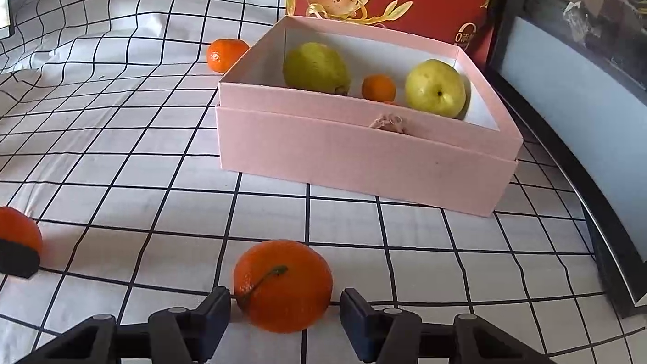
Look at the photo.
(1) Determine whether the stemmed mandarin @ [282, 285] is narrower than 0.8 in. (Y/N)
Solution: N
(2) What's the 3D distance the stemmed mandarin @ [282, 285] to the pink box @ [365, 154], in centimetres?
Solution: 11.5 cm
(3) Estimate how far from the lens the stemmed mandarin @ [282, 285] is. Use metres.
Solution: 0.126 m
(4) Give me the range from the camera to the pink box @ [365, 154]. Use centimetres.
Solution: 20.7 cm
